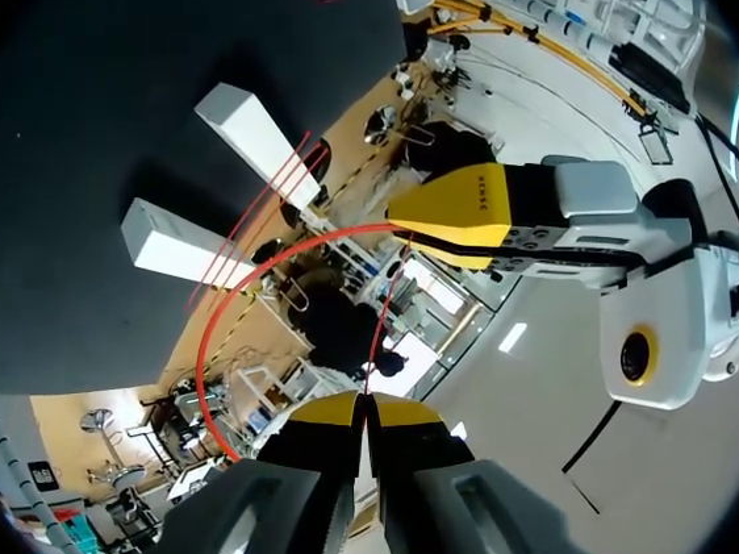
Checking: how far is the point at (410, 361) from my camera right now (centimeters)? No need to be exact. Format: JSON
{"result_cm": 221}

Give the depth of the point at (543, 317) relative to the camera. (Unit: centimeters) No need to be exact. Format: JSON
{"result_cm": 358}

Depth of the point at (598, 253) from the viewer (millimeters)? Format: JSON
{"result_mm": 96}

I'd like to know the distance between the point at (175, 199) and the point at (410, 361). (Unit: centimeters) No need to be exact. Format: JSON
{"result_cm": 212}

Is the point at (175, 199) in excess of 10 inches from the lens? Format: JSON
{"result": true}

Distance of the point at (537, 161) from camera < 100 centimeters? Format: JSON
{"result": false}

